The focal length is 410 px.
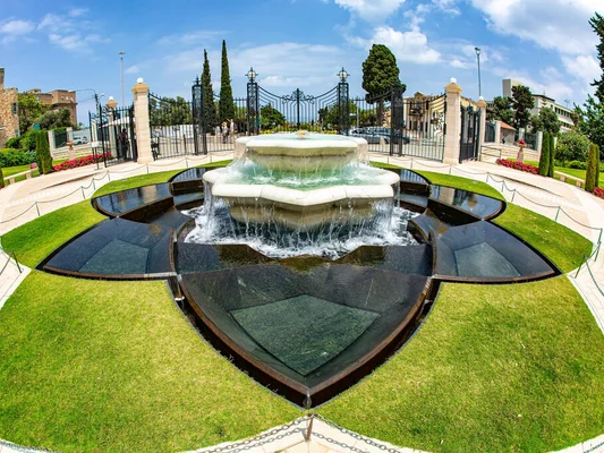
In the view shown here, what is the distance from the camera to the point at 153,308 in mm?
5585

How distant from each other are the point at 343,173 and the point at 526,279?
5.32 meters

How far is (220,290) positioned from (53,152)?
2659 centimetres

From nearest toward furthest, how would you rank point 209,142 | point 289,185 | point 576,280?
1. point 576,280
2. point 289,185
3. point 209,142

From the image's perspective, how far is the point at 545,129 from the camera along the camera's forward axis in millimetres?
50197

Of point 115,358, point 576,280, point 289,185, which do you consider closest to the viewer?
point 115,358

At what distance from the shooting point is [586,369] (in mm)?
4844

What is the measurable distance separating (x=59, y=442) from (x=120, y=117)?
20.1 metres

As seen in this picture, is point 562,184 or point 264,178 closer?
point 264,178

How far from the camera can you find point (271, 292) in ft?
19.8

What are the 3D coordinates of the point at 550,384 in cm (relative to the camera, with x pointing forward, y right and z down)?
(454, 271, 173)

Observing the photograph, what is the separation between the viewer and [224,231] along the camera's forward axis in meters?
9.37

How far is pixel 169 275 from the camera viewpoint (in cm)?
633

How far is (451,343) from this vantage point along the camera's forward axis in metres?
4.99

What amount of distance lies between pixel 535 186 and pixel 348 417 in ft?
47.7

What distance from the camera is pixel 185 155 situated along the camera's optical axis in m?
22.7

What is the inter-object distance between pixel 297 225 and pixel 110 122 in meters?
19.8

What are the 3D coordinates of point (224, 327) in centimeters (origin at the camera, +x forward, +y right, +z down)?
(516, -98, 128)

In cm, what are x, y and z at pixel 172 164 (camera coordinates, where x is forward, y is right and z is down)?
(1973, -629, -300)

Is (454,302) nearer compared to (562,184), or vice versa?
(454,302)

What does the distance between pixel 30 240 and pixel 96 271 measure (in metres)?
3.01

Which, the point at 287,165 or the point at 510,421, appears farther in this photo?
the point at 287,165

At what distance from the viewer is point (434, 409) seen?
13.3 ft
